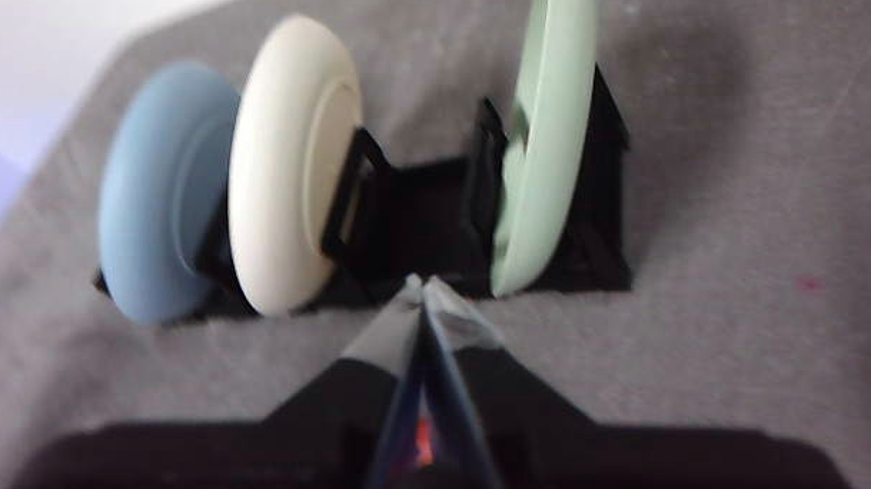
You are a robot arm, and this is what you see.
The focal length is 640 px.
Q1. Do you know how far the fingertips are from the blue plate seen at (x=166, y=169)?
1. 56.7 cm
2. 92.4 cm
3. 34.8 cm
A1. 3

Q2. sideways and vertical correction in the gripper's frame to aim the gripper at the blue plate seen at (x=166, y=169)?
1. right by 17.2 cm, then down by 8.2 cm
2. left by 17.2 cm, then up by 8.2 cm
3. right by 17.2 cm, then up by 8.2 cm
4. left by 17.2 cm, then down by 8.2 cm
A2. 4

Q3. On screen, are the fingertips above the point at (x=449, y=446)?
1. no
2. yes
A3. 2

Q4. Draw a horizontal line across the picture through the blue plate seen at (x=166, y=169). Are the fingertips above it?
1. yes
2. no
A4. 2

